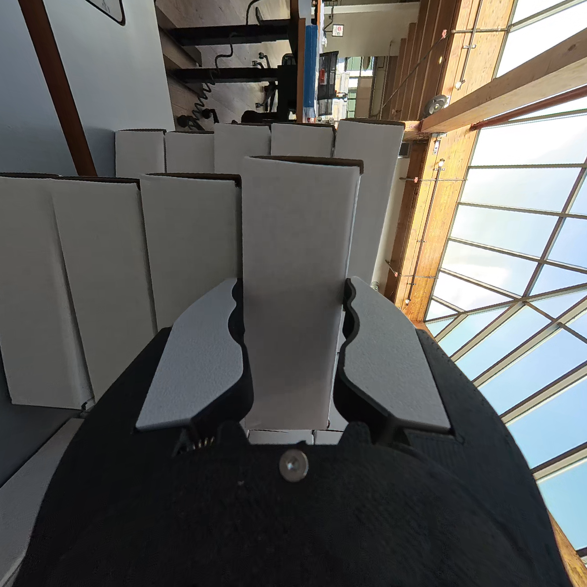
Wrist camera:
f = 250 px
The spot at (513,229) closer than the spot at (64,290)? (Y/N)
N

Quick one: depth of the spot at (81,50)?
21cm

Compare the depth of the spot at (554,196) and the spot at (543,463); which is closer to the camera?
The spot at (543,463)

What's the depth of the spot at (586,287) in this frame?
403cm

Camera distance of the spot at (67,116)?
20cm

